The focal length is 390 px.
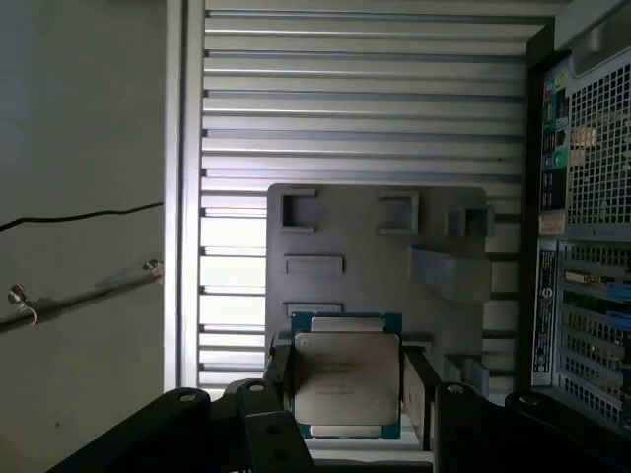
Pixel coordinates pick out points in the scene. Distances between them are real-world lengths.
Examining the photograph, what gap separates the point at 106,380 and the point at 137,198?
59.4 cm

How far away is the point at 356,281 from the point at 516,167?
0.648ft

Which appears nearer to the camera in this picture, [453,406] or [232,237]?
[453,406]

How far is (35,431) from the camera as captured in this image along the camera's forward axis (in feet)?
4.132

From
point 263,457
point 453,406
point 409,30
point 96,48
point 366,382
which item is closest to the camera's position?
point 263,457

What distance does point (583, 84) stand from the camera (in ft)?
1.026

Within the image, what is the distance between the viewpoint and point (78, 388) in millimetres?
1245

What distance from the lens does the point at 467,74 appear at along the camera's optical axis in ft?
1.266

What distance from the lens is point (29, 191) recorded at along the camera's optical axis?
1229 mm

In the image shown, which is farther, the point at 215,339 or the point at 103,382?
the point at 103,382

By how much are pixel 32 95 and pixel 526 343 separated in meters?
1.502

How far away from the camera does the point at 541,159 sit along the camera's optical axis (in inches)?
14.46

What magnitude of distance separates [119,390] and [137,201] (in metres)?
0.610

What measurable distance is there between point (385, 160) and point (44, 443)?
4.907 ft

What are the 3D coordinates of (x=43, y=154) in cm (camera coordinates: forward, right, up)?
(122.7, -86.8, 27.7)

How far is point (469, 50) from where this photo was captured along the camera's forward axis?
38.5cm

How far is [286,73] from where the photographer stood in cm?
38.9

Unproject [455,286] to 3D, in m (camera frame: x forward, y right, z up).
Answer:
(0.250, 0.090, -0.029)

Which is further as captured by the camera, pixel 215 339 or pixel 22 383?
pixel 22 383

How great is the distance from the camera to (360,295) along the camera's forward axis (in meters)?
0.388

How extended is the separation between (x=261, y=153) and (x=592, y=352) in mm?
345

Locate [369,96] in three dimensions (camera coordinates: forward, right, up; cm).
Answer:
(38.8, 5.3, 14.5)

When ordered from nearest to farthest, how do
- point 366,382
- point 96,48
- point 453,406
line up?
1. point 453,406
2. point 366,382
3. point 96,48
